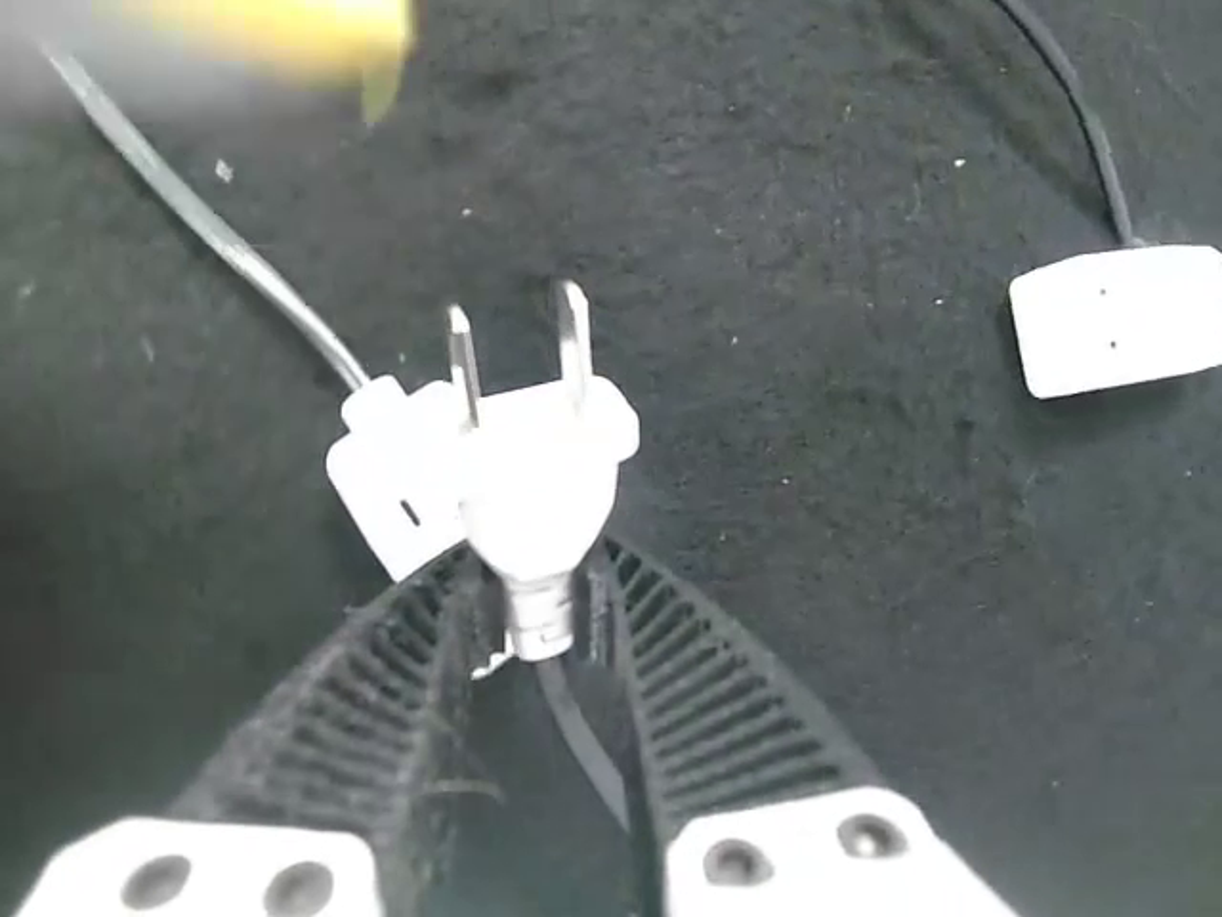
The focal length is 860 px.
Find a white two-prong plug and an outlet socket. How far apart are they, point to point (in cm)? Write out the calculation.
White two-prong plug: pixel (550, 455), depth: about 11.3 cm
Outlet socket: pixel (1117, 314), depth: about 19.3 cm
Offset in the image plane: about 12.5 cm
Depth offset = 19.3 - 11.3 = 8.0 cm
Straight-line distance = sqrt(offset in the image plane^2 + depth offset^2) = sqrt(12.5^2 + 8.0^2) = 14.8 cm
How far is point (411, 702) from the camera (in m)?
0.09
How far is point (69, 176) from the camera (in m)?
0.17
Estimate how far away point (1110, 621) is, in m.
0.20
